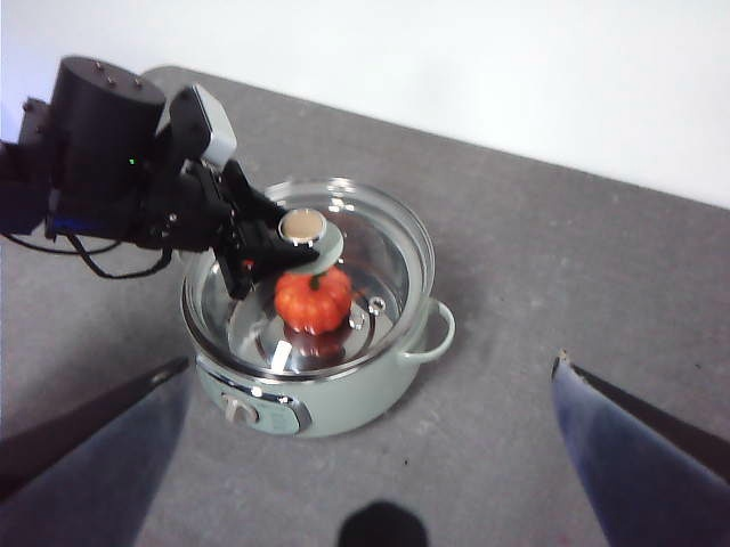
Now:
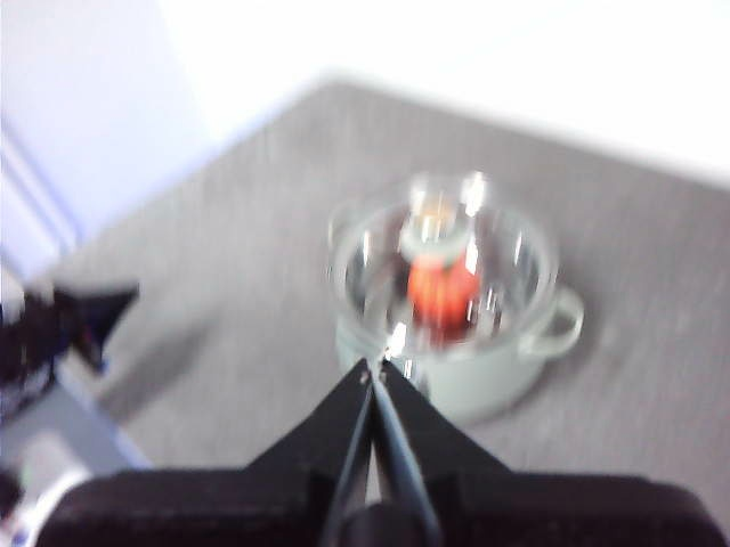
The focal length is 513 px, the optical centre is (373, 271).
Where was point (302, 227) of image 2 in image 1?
hidden
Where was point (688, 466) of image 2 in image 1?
[553, 443]
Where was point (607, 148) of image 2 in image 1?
[457, 133]
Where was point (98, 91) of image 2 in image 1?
out of view
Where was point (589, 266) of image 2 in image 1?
[450, 255]
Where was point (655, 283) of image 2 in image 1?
[510, 266]
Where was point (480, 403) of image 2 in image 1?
[362, 417]
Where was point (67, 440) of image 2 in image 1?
out of view
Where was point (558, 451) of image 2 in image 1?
[439, 449]
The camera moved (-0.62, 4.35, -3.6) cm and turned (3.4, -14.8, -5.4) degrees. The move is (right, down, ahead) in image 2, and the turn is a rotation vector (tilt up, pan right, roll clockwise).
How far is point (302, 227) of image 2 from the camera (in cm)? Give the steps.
Match in image 1: hidden, so can't triangulate
Depth by eye ≈ 81.2 cm
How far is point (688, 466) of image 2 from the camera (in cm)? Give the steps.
Match in image 1: (553, 443)
Lens distortion: small
With the camera's turn undone = (553, 443) rotated by (-3.4, 14.8, 5.4) degrees = (705, 530)
Disparity in y = 530 - 466 = 64 px
Pixels from centre = 530 - 271 = 259 px
Depth = (focal length × move down - pixels from centre × move ahead) / disparity = (513 × 4.35 - 259 × (-3.6)) / 64 = (2231.55 - (-932.4)) / 64 = 3163.95 / 64 = 49.4 cm
